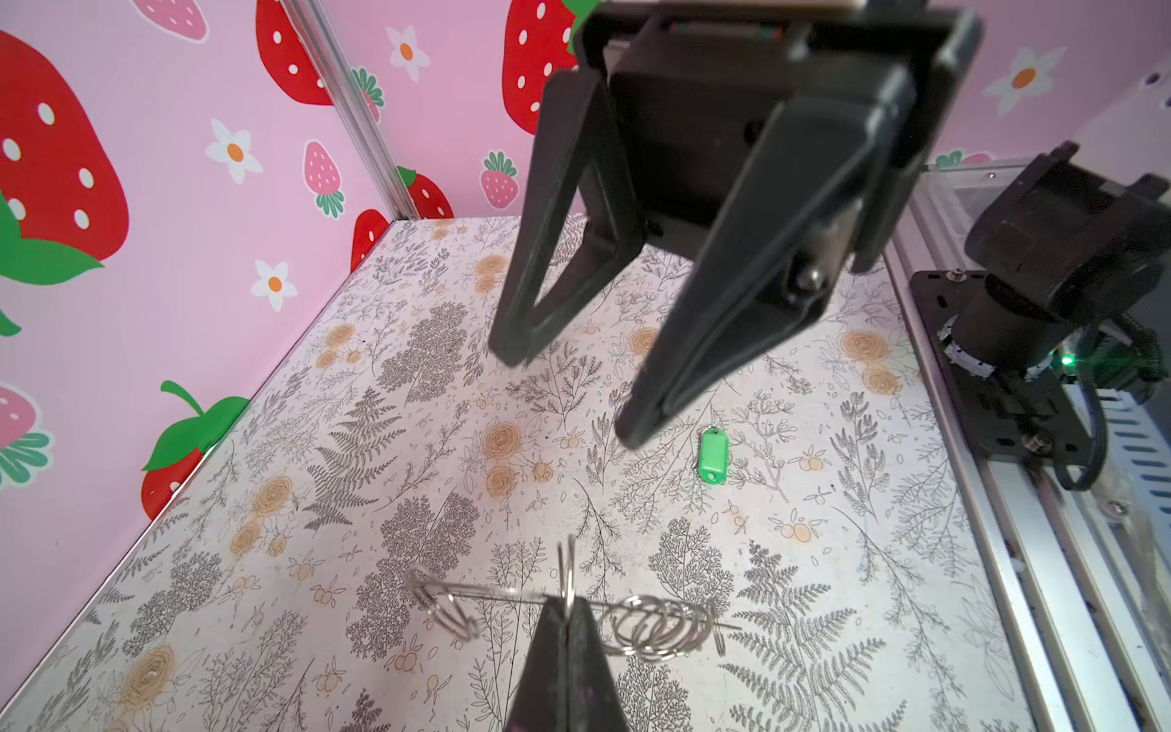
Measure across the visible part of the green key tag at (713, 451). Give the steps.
Real span ≈ 4.8 cm
Edge pixels: (710, 484), (716, 427)
Span in pixels = √((716 − 710)² + (484 − 427)²) = 57 px
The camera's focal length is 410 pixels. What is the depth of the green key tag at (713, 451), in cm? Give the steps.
Distance = focal length × real span ÷ span in pixels = 410 × 4.8 ÷ 57 = 34.5 cm
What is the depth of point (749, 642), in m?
0.270
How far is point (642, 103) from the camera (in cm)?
11.6
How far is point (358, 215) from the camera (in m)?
0.681
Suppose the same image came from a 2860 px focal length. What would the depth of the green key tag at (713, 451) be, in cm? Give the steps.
Distance = focal length × real span ÷ span in pixels = 2860 × 4.8 ÷ 57 = 240.8 cm
